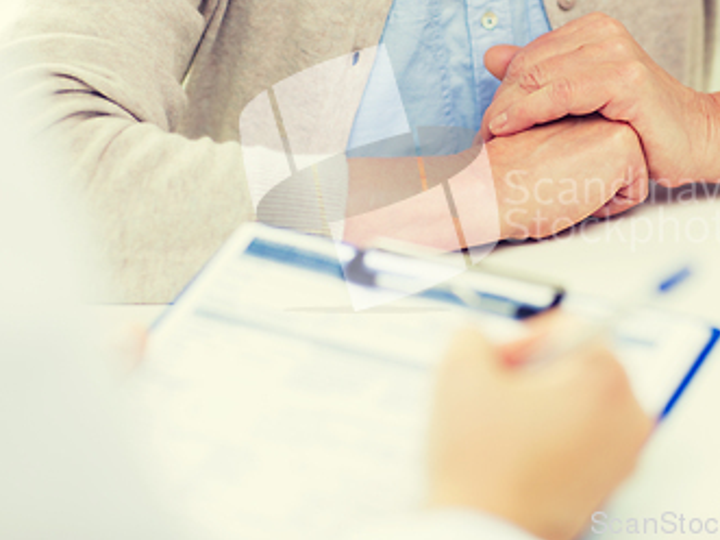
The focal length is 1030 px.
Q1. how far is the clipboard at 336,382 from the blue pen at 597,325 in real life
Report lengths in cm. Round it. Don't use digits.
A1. thirteen centimetres

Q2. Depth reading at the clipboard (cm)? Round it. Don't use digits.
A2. forty-nine centimetres

